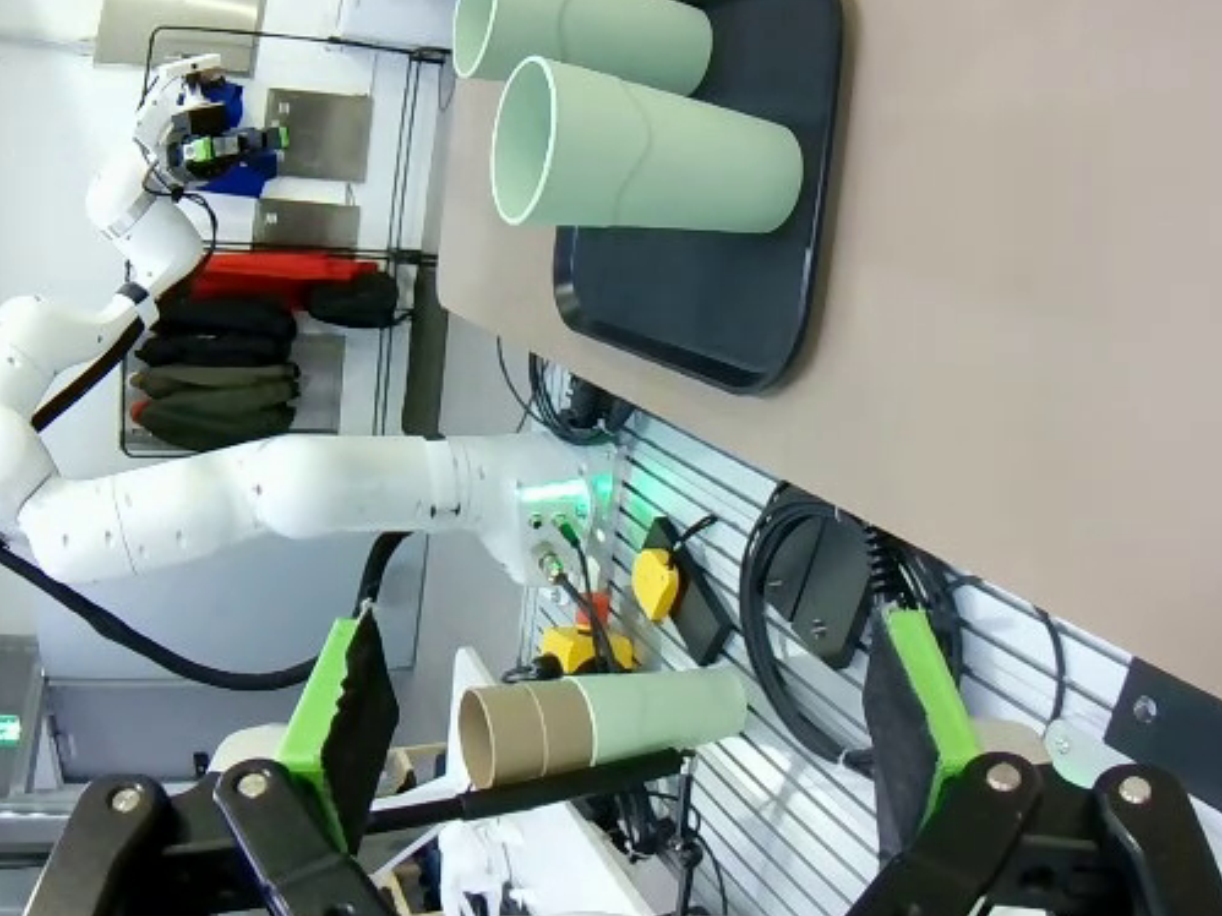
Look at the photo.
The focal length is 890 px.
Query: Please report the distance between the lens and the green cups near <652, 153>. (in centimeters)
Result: 43.5 cm
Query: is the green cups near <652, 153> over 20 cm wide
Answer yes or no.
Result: no
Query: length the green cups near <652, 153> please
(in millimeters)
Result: 172 mm
